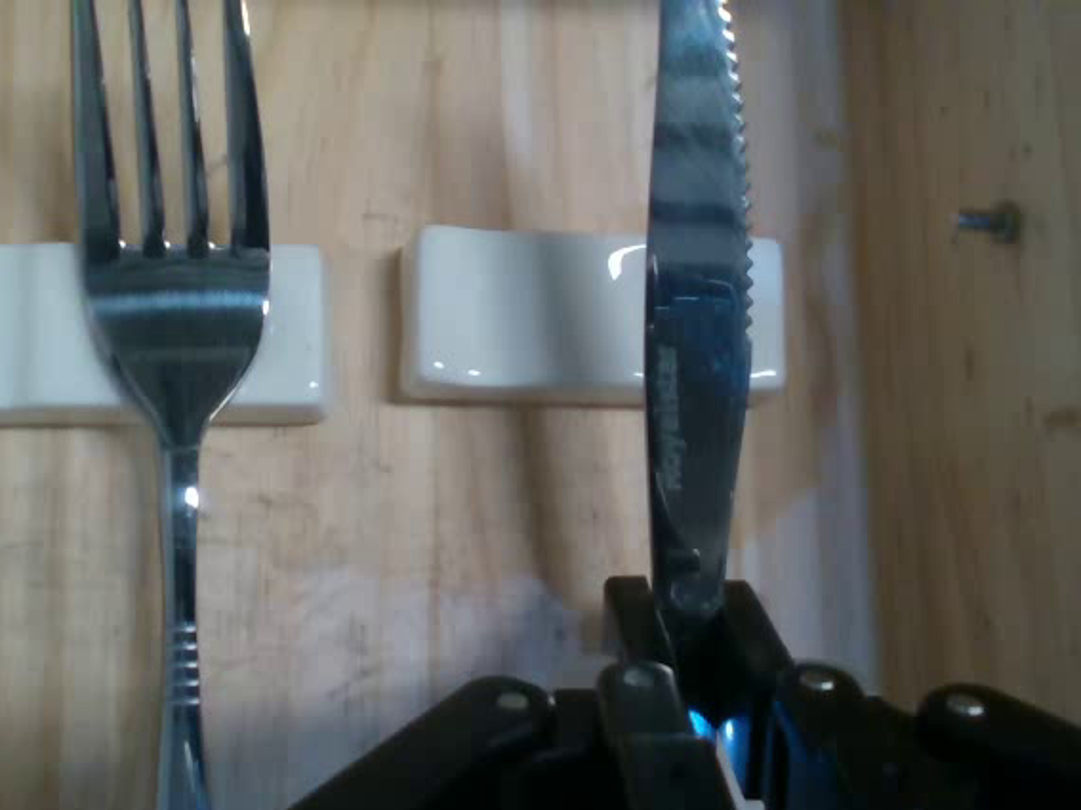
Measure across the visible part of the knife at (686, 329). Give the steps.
True size ≈ 1.5 cm
Edges: (645, 329), (748, 329)
Apparent size = 748 - 645 = 103 px
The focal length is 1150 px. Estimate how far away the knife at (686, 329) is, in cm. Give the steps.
Depth = focal length × true size / apparent size = 1150 × 1.5 / 103 = 16.7 cm
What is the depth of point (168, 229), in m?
0.209
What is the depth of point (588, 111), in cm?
24.9
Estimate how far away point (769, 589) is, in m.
0.239
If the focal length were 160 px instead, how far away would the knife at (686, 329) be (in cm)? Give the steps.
Depth = focal length × true size / apparent size = 160 × 1.5 / 103 = 2.3 cm
